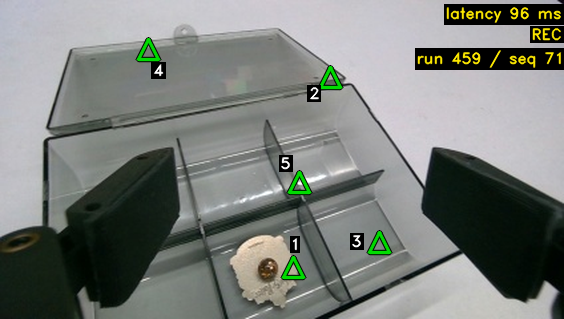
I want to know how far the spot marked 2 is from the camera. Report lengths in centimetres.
20.8
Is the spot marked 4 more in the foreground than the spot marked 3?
Nope.
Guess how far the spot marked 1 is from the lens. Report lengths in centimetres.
16.5
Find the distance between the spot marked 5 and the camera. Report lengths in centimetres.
20.0
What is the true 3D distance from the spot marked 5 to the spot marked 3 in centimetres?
6.5
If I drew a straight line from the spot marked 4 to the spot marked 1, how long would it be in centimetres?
21.3
